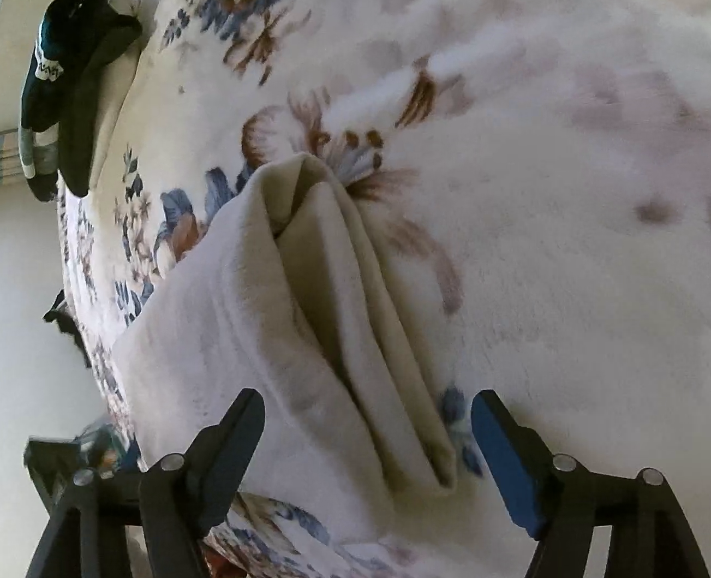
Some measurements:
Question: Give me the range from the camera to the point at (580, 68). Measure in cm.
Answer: 7.7

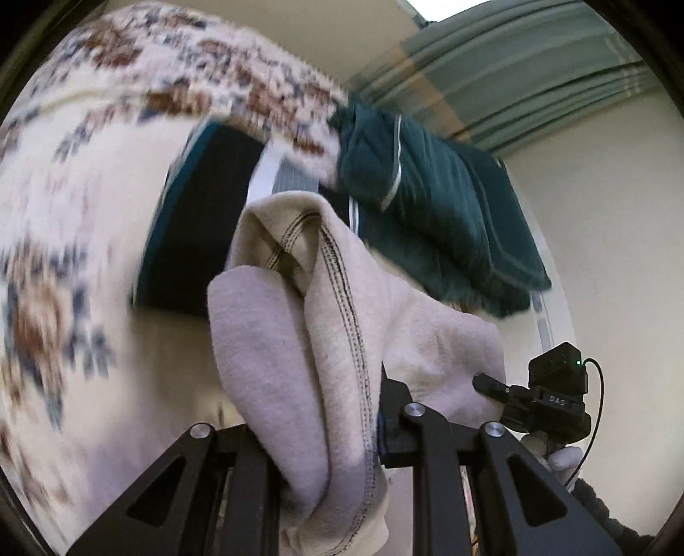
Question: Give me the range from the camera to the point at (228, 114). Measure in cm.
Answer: 45.2

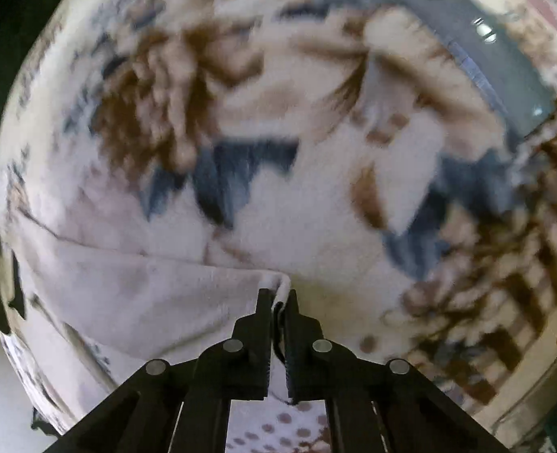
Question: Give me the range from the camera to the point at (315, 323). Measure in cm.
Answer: 8.7

